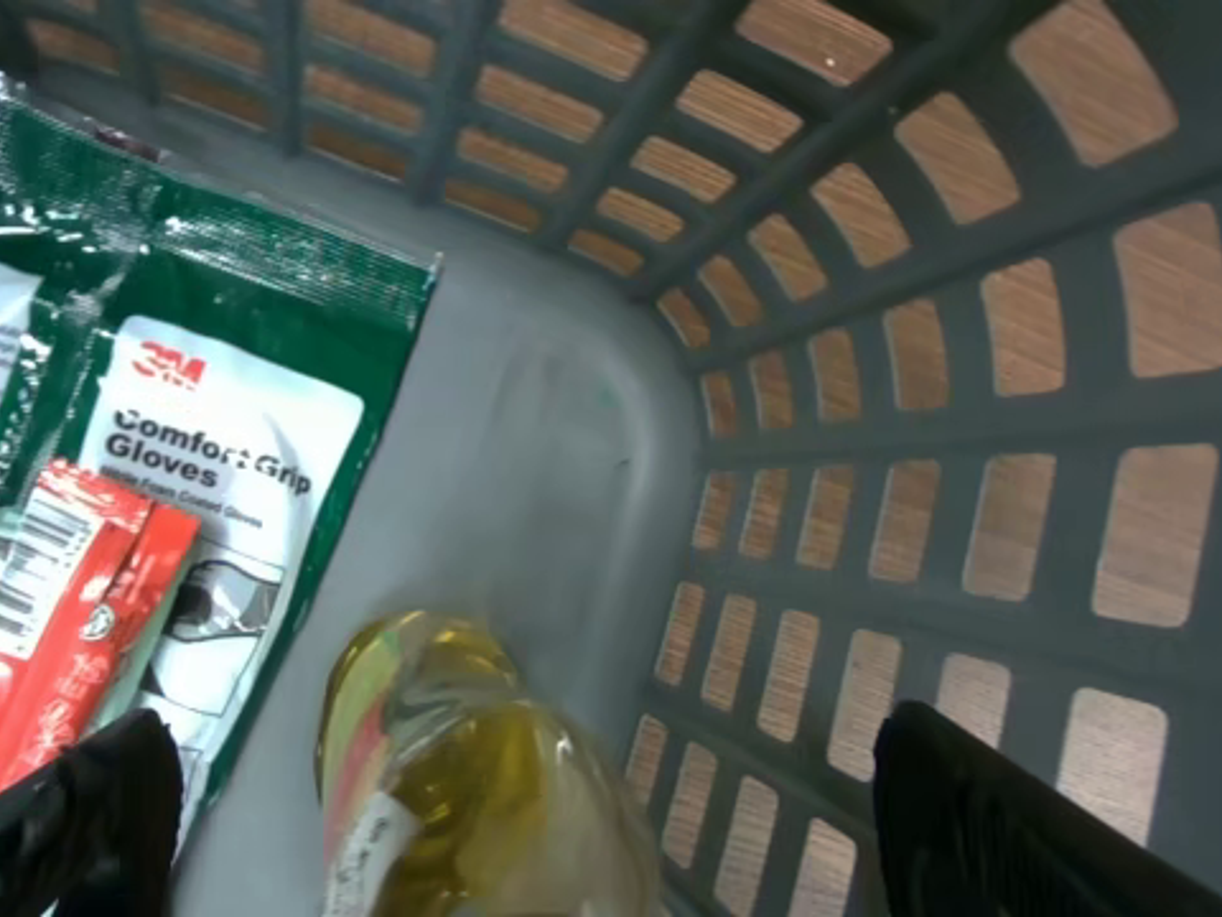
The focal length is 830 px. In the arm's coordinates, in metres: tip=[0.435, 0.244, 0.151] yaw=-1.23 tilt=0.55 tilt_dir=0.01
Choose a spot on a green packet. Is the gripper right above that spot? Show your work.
Green packet: at (44, 304)
Going straight down, the gripper lands at: (432, 618)
Error right in the picture ≈ -0.092 m
Error up in the picture ≈ 0.075 m
Picture right, in the arm's axes = (cos(yaw), sin(yaw)) = (cos(-1.23), sin(-1.23)) = (0.334, -0.942)
Picture up, in the arm's axes = (-sin(yaw), cos(yaw)) = (0.942, 0.334)
Move = error right × picture right + error up × picture up = -0.092 × (0.334, -0.942) + 0.075 × (0.942, 0.334) = (0.040, 0.112) m
Goal = tip + move = (0.435, 0.244) + (0.040, 0.112) = (0.475, 0.356) m
Distance to move = √(0.040² + 0.112²) = 0.119 m
Lined up (within 0.02 m)? 0.119 ≥ 0.02, so no
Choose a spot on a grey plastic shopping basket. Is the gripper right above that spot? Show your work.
Grey plastic shopping basket: at (864, 431)
Going straight down, the gripper lands at: (432, 618)
Error right in the picture ≈ 0.081 m
Error up in the picture ≈ 0.044 m
Picture right, in the arm's axes = (cos(yaw), sin(yaw)) = (cos(-1.23), sin(-1.23)) = (0.334, -0.942)
Picture up, in the arm's axes = (-sin(yaw), cos(yaw)) = (0.942, 0.334)
Move = error right × picture right + error up × picture up = 0.081 × (0.334, -0.942) + 0.044 × (0.942, 0.334) = (0.069, -0.062) m
Goal = tip + move = (0.435, 0.244) + (0.069, -0.062) = (0.504, 0.182) m
Distance to move = √(0.069² + (-0.062)²) = 0.093 m
Lined up (within 0.02 m)? 0.093 ≥ 0.02, so no
